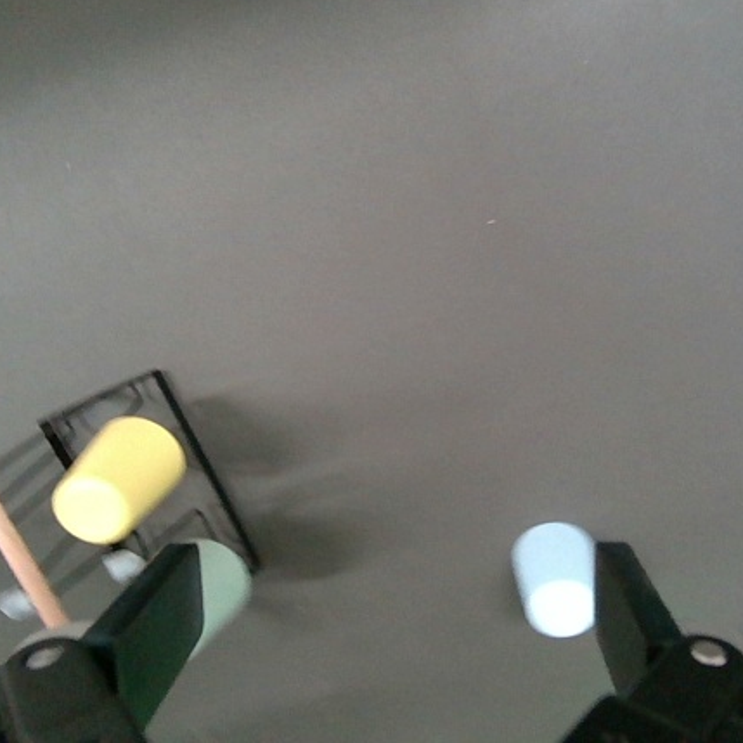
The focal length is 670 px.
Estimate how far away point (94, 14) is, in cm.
55.0
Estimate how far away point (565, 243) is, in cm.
58.1
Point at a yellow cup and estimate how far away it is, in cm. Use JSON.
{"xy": [130, 466], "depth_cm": 53.3}
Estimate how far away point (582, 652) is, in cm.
68.9
